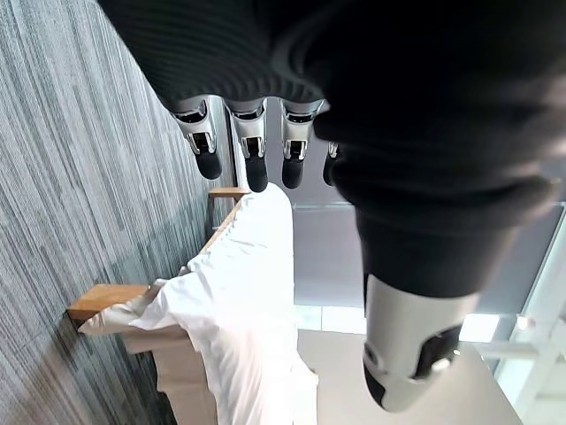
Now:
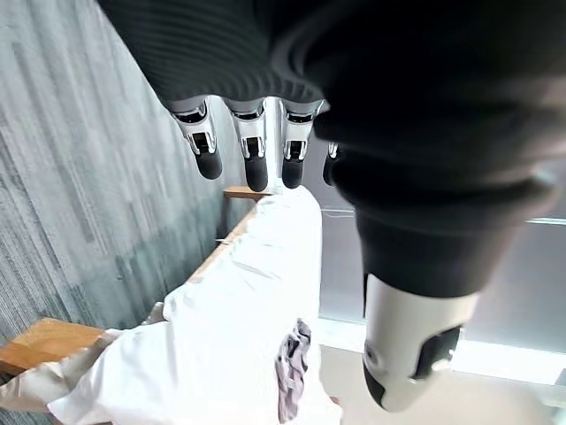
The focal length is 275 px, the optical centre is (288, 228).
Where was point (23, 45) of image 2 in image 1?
[78, 87]
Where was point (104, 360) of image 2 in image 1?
[164, 292]
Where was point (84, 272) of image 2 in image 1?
[119, 253]
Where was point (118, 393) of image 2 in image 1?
[179, 307]
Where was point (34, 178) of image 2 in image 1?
[88, 181]
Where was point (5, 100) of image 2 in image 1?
[70, 126]
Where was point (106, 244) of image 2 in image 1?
[131, 232]
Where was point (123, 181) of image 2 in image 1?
[140, 184]
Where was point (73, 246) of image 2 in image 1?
[112, 232]
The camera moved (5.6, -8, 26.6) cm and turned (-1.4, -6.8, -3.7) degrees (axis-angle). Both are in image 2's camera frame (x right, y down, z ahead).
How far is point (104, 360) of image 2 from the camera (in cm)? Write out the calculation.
Match in image 1: (164, 292)
Lens distortion: small
Without the rotation = (164, 292) rotated by (1.4, 6.8, 3.7) degrees = (199, 276)
Shift in x = 199 - 104 = 95 px
Pixels from centre = 199 - 288 = -89 px
Depth = (focal length · move right - pixels from centre · move ahead) / shift = (275 · 5.6 - (-89) · 26.6) / 95 = (1540 - (-2367.4)) / 95 = 3907.4 / 95 = 41.1 cm
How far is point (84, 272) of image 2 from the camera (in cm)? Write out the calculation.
Match in image 1: (119, 253)
Lens distortion: small
Without the rotation = (119, 253) rotated by (1.4, 6.8, 3.7) degrees = (160, 236)
Shift in x = 160 - 84 = 76 px
Pixels from centre = 160 - 288 = -128 px
Depth = (focal length · move right - pixels from centre · move ahead) / shift = (275 · 5.6 - (-128) · 26.6) / 76 = (1540 - (-3404.8)) / 76 = 4944.8 / 76 = 65.1 cm
